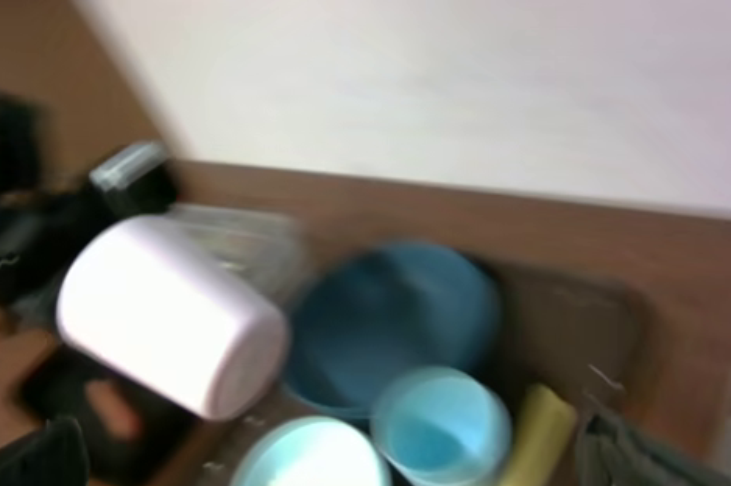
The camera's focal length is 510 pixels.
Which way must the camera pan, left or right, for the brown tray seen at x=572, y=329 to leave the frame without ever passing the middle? left
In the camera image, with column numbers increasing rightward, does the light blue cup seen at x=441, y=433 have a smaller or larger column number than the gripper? larger
